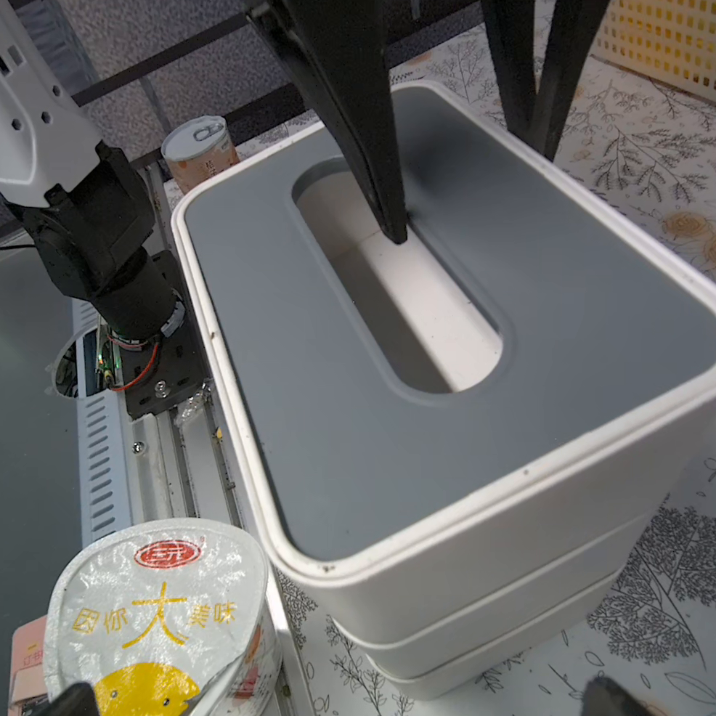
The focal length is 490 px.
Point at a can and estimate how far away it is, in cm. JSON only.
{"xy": [200, 152], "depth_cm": 50.9}
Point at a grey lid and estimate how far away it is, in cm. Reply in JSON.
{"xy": [374, 452], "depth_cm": 11.9}
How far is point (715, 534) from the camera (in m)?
0.253
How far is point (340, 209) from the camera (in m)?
0.203
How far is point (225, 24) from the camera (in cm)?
59.1
